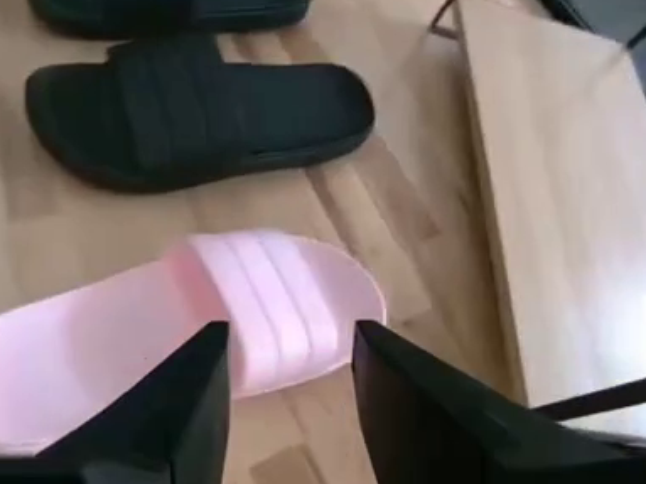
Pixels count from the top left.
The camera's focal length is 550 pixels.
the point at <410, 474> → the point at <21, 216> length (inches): 13
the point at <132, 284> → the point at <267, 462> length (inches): 5
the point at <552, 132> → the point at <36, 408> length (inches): 18
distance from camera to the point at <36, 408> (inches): 10
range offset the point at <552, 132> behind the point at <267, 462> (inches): 7
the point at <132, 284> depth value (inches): 12
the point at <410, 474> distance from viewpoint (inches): 3
